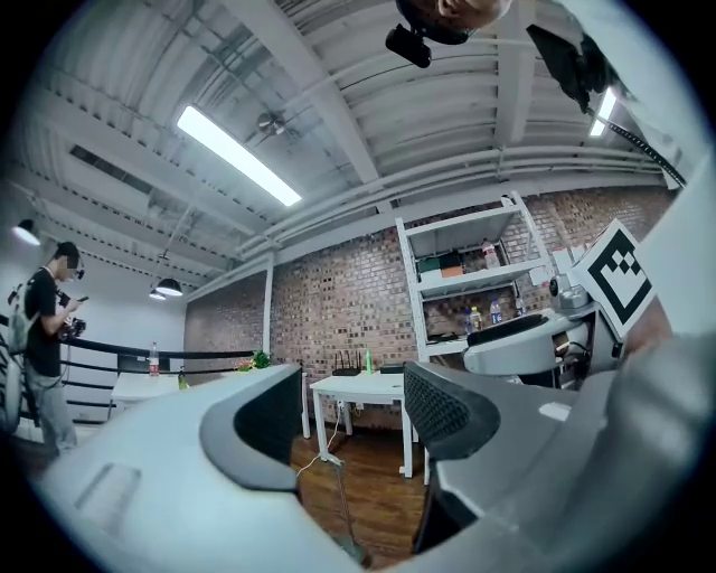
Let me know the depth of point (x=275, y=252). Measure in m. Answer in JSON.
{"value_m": 2.744}

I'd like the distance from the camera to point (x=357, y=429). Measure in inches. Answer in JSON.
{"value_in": 61.7}

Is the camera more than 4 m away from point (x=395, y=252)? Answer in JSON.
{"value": false}

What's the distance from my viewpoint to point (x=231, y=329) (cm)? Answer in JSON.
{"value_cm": 284.6}

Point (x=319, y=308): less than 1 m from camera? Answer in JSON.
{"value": false}

